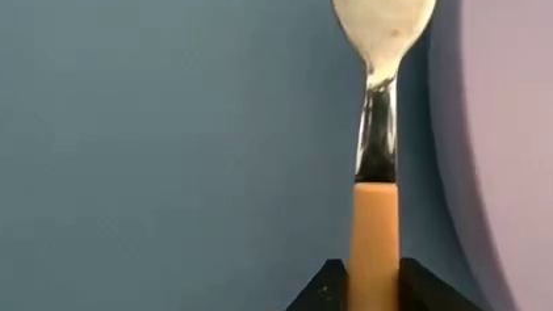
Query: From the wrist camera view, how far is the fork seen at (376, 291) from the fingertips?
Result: Around 0.6 in, I'd say.
